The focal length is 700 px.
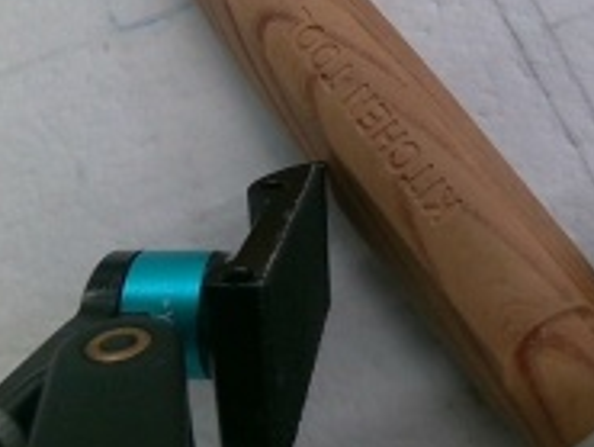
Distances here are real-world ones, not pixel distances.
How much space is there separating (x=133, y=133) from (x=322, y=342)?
0.154 feet

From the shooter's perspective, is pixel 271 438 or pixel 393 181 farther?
pixel 393 181

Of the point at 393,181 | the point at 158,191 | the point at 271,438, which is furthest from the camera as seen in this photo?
the point at 158,191

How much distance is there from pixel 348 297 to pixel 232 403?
3.8cm

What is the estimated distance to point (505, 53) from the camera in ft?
0.379

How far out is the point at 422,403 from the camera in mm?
104

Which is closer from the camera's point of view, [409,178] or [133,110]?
[409,178]

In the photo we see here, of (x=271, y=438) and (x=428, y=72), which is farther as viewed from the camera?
(x=428, y=72)

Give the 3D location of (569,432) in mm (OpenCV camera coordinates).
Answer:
(35, 27, 88)

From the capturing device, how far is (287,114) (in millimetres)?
112

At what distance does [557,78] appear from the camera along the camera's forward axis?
11.3 centimetres

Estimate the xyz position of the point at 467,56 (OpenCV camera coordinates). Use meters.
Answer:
(0.029, -0.029, 0.116)

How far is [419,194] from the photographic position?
0.098 meters

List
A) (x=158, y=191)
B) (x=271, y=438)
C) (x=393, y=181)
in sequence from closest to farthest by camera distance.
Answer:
(x=271, y=438)
(x=393, y=181)
(x=158, y=191)

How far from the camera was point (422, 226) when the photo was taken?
98 millimetres

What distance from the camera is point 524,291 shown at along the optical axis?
0.303 ft

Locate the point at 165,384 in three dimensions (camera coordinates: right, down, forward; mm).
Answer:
(-11, 14, 63)

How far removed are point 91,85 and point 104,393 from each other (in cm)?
7.5

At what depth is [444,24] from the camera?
11.8cm

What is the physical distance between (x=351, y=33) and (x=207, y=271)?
0.048m

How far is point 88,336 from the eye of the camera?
2.73 inches
